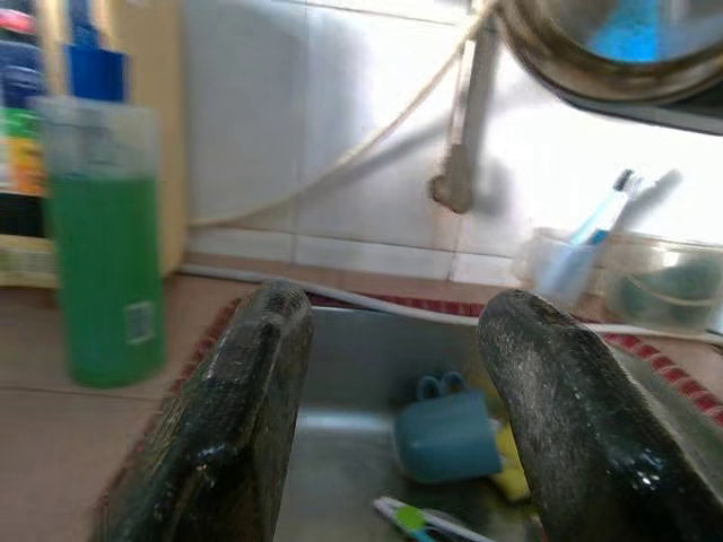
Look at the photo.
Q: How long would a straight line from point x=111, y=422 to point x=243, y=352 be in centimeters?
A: Roughly 24.6 cm
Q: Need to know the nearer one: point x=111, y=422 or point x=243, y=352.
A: Point x=243, y=352
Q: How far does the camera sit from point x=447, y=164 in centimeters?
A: Roughly 44.4 cm
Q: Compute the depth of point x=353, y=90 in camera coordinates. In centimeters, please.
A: Roughly 47.5 cm
